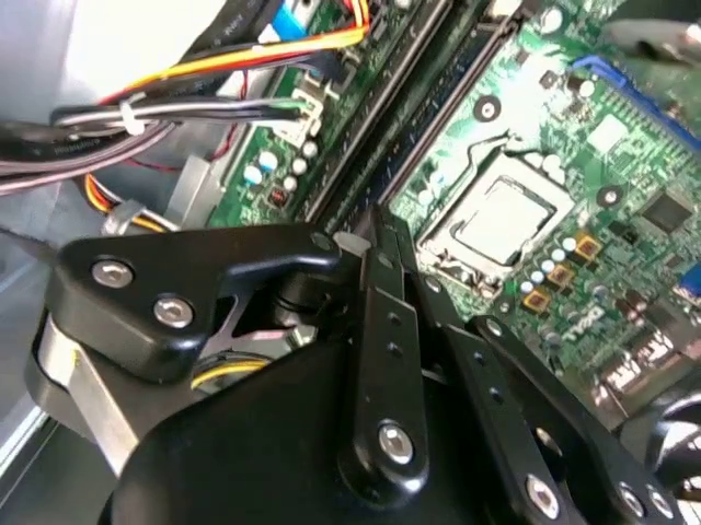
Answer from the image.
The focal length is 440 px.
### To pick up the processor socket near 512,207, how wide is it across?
The real width of the processor socket near 512,207 is roughly 6.6 cm.

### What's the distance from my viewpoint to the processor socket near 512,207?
The processor socket near 512,207 is at a depth of 20.0 cm.

